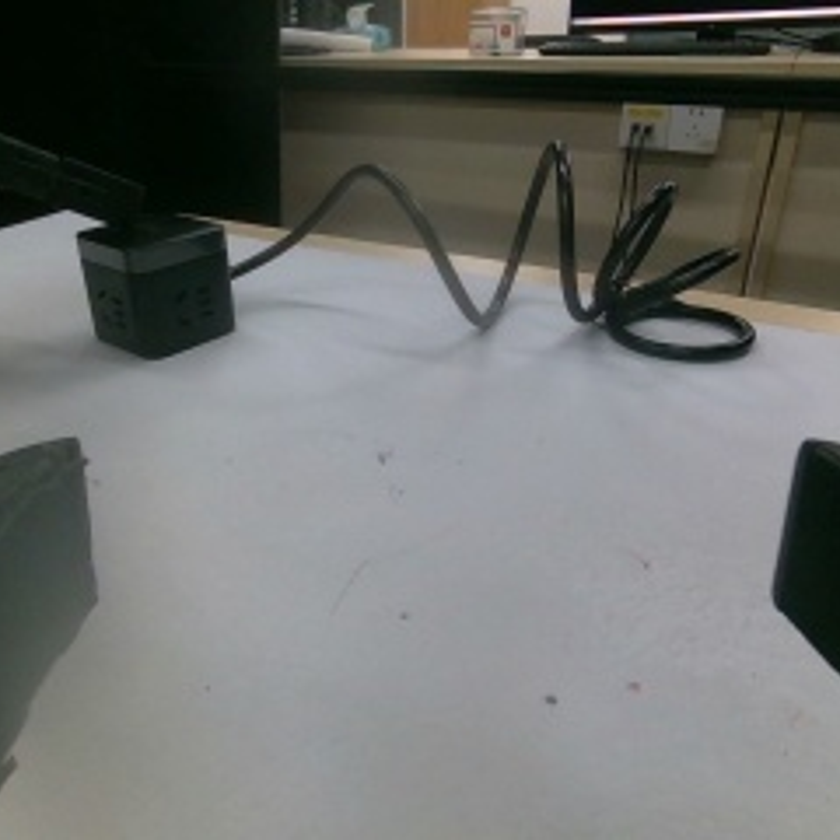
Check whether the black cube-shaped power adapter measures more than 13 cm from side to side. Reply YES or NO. NO
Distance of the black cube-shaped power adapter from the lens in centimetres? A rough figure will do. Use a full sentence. The black cube-shaped power adapter is at a depth of 36 cm.
